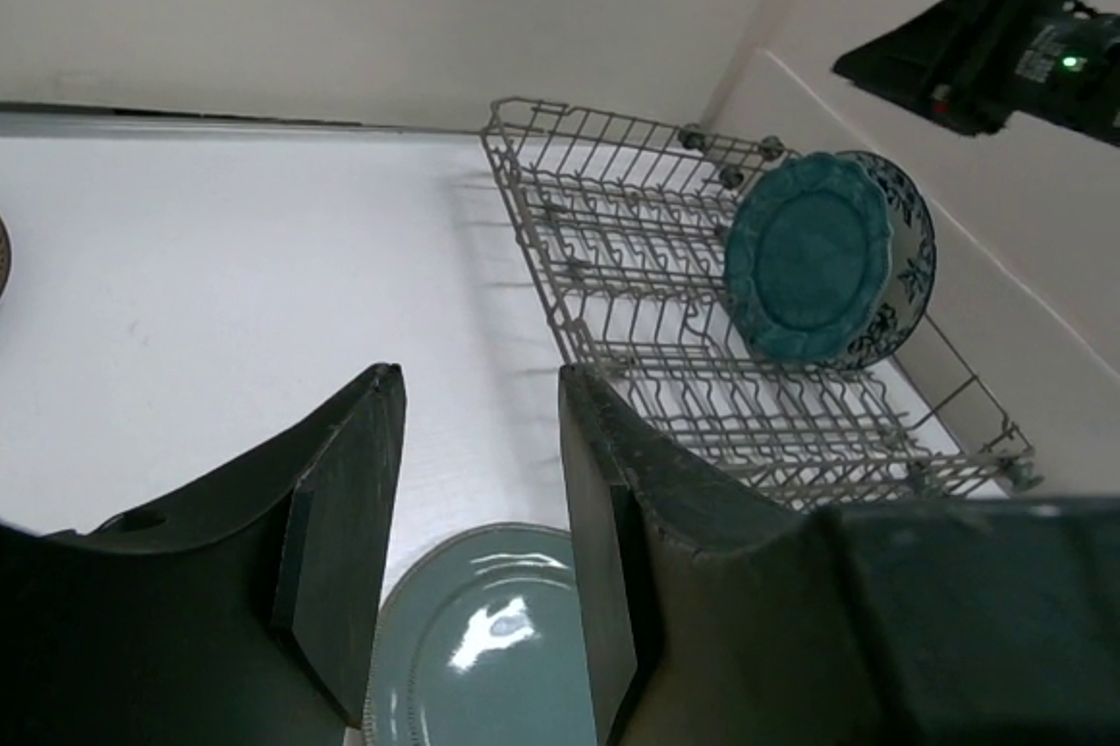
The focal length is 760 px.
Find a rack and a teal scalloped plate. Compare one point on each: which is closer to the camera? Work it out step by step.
Rack: at (620, 200), depth ≈ 87.7 cm
Teal scalloped plate: at (808, 248), depth ≈ 73.5 cm
Depths: 73.5 < 87.7
Closer to the camera: teal scalloped plate
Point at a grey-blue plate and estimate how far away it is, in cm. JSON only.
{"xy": [477, 644], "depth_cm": 45.6}
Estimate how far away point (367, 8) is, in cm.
73.6
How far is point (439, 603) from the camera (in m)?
0.46
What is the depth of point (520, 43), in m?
0.85
